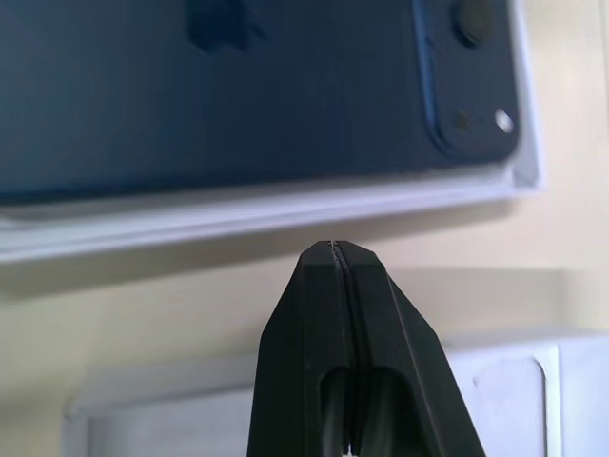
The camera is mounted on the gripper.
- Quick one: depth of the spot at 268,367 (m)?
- 0.061 metres
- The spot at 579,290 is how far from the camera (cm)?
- 17.9 centimetres
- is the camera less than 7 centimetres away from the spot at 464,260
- no
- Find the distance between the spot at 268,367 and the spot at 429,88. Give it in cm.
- 9.8 centimetres
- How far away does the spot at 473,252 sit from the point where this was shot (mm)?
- 150 millimetres
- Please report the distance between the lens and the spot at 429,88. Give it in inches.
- 4.6 inches
